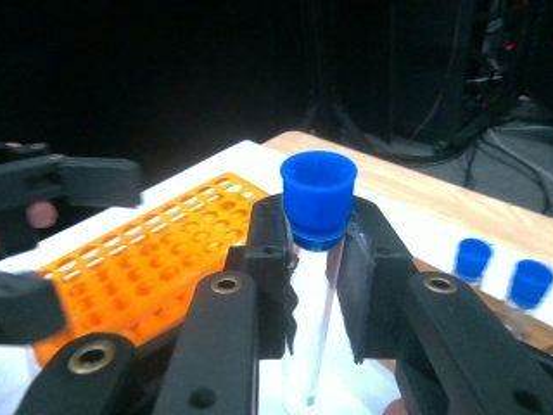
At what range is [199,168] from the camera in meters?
0.57

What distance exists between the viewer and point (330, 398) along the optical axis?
0.26m

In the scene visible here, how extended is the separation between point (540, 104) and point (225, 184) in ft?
5.73

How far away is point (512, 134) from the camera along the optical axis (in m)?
1.70

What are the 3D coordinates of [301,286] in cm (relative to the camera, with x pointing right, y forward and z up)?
(0.6, 8.3, -1.7)

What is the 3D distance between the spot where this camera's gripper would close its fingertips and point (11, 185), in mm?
144

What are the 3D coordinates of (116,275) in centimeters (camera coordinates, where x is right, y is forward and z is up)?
(-14.0, 32.8, -6.0)

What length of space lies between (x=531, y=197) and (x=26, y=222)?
155.6cm

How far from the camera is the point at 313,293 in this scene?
85 mm

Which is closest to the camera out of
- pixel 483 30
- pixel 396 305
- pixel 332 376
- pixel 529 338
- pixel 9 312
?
pixel 396 305

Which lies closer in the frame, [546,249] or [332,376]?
[332,376]

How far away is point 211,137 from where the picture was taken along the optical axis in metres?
1.31

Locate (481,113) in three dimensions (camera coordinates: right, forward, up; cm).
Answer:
(90.3, 165.3, 41.6)

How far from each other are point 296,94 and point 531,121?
1.13m

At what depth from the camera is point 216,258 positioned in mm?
328

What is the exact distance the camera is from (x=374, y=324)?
7.8 cm

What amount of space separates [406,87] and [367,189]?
3.731 feet

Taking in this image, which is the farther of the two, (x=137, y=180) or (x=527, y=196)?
(x=527, y=196)

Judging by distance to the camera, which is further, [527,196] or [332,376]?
[527,196]

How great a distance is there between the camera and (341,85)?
61.75 inches

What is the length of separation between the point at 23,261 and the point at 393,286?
1.616 feet

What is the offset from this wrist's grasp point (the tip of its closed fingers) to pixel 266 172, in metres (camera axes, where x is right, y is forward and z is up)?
(-0.021, 0.418, 0.056)

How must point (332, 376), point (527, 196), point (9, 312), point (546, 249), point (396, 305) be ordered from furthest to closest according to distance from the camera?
point (527, 196) > point (546, 249) > point (332, 376) > point (9, 312) > point (396, 305)

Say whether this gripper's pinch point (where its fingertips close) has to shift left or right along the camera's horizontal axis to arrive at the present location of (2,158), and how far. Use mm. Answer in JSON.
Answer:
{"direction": "left", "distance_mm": 144}

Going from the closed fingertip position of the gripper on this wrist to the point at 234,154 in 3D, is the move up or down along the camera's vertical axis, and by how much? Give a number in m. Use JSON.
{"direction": "up", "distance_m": 0.089}

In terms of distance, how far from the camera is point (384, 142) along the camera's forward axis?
5.242ft

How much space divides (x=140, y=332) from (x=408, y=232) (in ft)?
0.89
